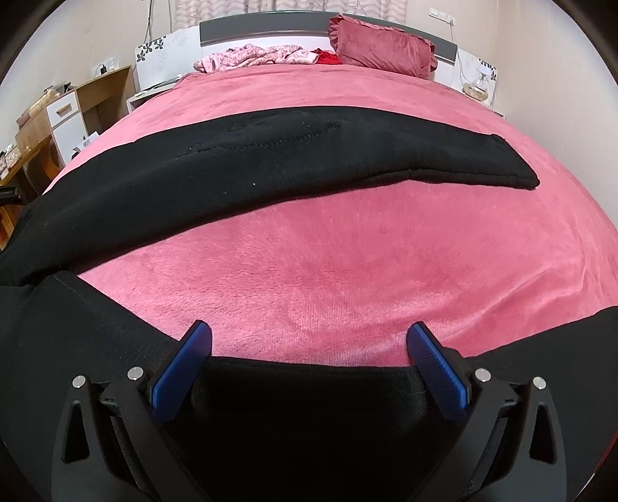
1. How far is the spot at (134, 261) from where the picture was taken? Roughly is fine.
119mm
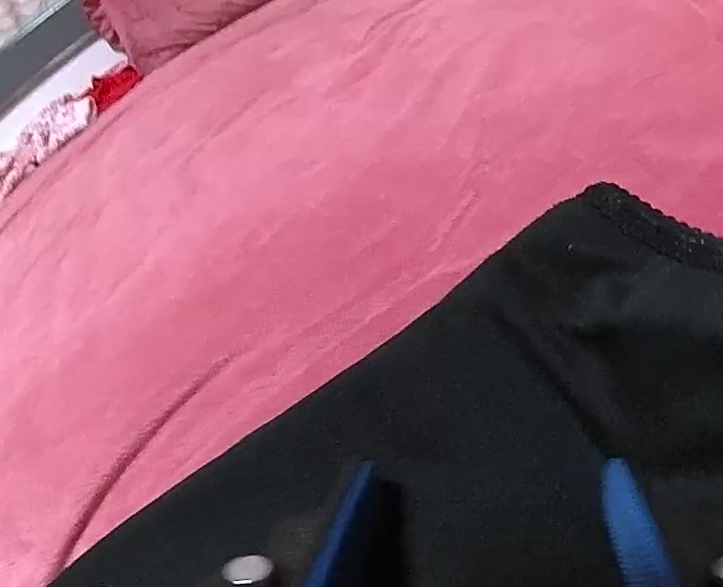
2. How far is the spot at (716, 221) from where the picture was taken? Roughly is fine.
171mm
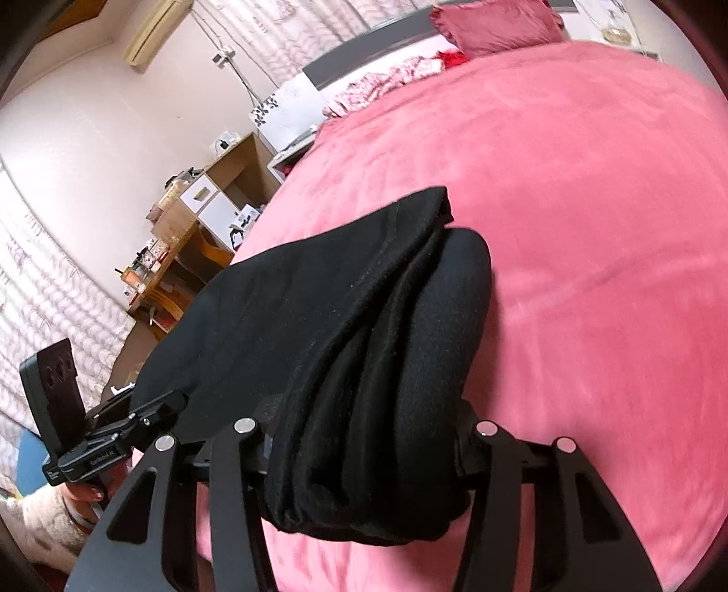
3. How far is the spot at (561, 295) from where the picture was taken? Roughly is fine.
176mm
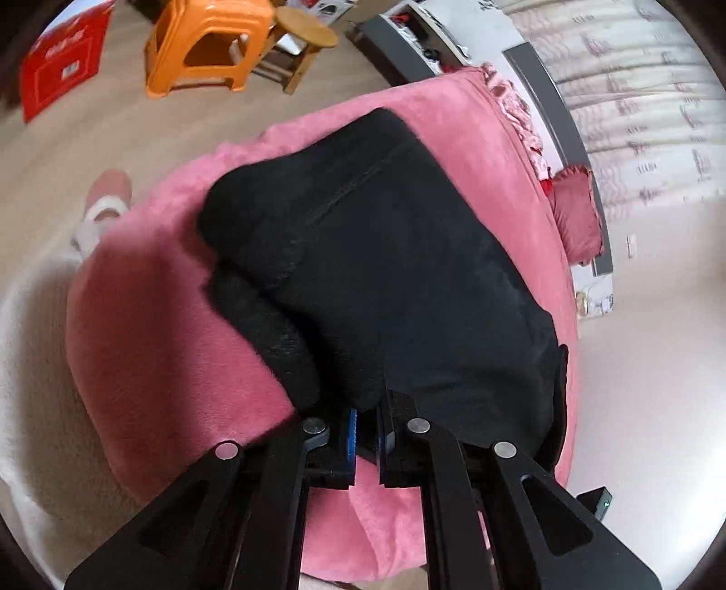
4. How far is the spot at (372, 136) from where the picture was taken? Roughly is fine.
172mm
